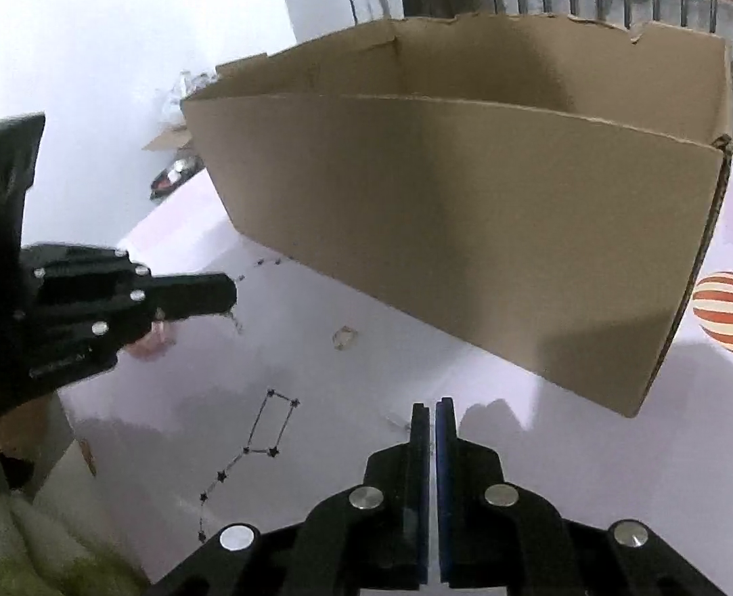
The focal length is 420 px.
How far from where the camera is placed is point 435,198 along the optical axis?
13.0 cm

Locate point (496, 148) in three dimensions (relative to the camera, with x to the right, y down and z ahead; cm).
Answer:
(3.3, -3.9, 9.9)

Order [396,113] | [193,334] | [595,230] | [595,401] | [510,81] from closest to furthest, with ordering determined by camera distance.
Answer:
[595,230], [396,113], [595,401], [193,334], [510,81]

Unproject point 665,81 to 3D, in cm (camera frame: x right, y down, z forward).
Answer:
(18.7, -14.7, 19.2)

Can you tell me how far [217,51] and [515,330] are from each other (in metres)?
1.721

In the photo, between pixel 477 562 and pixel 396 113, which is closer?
pixel 477 562

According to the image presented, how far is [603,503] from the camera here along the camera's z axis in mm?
113

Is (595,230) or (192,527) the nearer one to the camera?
(595,230)

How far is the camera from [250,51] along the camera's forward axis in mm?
1283

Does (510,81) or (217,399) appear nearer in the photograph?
(217,399)

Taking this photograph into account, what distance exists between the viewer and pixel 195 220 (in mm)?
362

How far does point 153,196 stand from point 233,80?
44.44 inches

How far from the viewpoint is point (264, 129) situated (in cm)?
17.7

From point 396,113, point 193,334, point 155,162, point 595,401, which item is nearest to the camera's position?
point 396,113

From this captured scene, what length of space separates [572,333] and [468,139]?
7.3cm

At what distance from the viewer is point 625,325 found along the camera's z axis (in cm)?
10.6

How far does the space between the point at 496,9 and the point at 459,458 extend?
8.324 feet

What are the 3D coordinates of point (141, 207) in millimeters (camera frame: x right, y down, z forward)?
(-910, -360, 1463)

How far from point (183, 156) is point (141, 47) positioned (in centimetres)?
52.0

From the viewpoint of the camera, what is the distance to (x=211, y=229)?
0.335m

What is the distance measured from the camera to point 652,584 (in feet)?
0.138

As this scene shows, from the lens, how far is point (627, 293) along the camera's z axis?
99mm
